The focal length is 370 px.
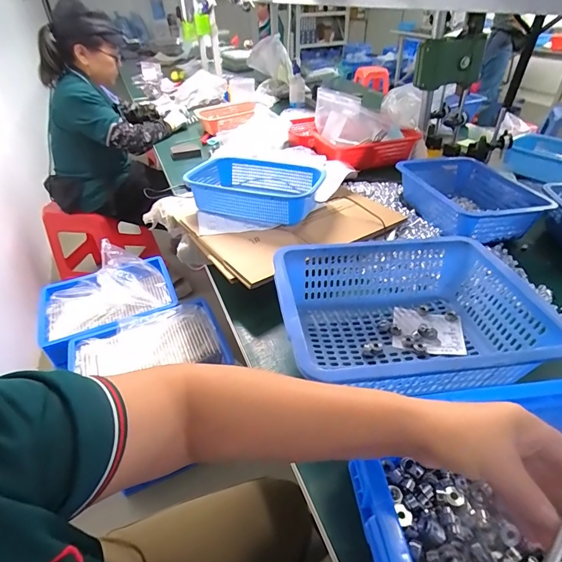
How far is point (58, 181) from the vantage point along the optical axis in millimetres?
1592

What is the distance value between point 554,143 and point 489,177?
26.9cm

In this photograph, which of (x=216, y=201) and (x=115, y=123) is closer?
(x=216, y=201)

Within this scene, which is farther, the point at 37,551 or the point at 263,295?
the point at 263,295

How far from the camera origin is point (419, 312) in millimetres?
650

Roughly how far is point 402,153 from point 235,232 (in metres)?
0.66

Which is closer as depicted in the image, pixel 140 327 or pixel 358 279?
pixel 358 279

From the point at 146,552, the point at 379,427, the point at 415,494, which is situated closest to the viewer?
the point at 379,427

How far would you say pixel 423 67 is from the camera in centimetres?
104.8

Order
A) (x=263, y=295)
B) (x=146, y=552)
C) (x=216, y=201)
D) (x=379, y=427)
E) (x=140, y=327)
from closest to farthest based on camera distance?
1. (x=379, y=427)
2. (x=146, y=552)
3. (x=263, y=295)
4. (x=216, y=201)
5. (x=140, y=327)

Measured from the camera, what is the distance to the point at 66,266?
1.84 metres

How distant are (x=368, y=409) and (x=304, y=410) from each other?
0.05 meters

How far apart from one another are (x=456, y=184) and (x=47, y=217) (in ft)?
5.49

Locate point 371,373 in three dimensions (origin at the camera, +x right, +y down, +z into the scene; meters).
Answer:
(0.100, 0.102, 0.410)

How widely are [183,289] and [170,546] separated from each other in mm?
1414

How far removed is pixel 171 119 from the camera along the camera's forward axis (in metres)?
1.58

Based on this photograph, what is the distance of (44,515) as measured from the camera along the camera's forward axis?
198 mm

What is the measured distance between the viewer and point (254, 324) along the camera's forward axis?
0.66 meters

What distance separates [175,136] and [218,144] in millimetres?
248

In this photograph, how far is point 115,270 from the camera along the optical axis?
119.8cm

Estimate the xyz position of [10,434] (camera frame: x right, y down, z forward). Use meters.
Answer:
(-0.143, 0.081, 0.196)

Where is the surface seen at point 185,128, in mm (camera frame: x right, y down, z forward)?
(-388, -623, 1512)

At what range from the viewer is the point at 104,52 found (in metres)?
1.39
